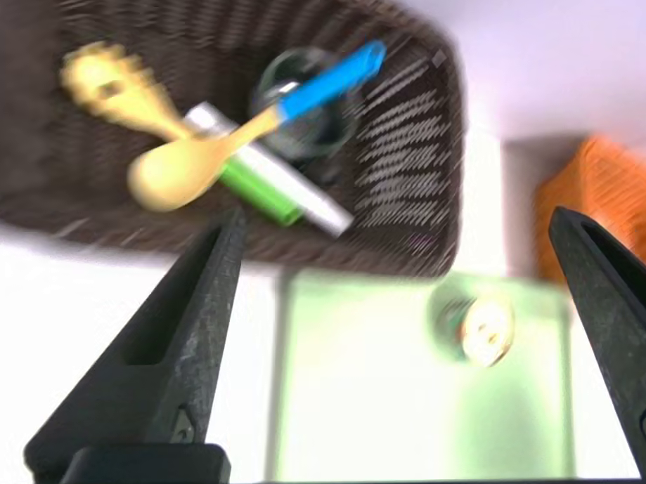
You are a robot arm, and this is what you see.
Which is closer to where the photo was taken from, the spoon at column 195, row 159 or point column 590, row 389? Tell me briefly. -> The spoon at column 195, row 159, it seems.
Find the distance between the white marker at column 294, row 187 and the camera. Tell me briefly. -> Approximately 14.0 in.
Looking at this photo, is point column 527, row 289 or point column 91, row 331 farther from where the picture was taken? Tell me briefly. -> The more distant is point column 527, row 289.
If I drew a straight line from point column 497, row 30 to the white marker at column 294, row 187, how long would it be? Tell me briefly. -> 8.0 in or so.
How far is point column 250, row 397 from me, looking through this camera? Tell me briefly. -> Estimated at 13.3 in.
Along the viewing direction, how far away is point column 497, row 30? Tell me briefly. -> About 13.5 in.
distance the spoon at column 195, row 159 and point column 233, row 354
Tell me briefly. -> My estimate is 5.5 in.
